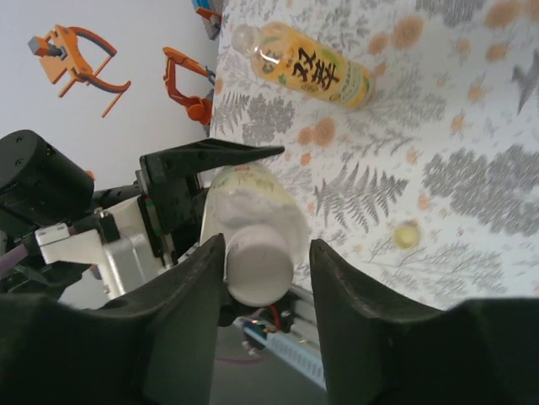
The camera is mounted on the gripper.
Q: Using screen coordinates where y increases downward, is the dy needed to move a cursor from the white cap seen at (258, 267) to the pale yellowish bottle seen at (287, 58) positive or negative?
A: Negative.
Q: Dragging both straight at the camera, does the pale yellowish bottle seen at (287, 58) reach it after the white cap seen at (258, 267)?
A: Yes.
